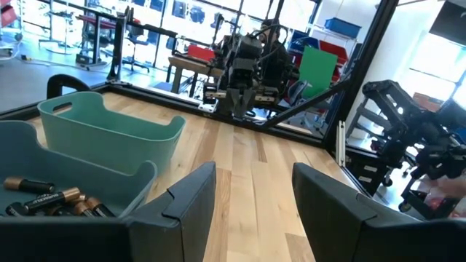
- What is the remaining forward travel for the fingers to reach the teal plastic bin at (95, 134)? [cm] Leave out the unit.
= 20.7
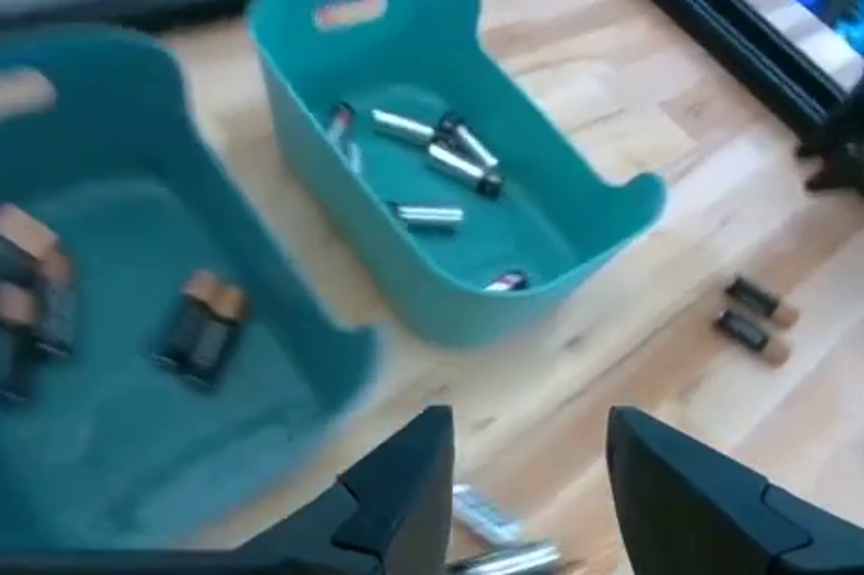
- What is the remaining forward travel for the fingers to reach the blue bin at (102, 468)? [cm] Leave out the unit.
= 11.6
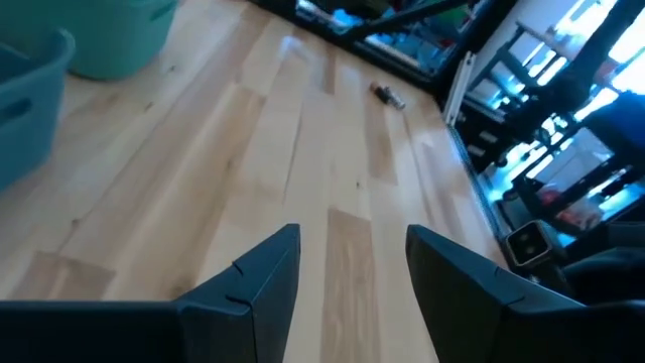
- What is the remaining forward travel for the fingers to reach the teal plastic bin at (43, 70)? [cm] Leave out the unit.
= 7.1
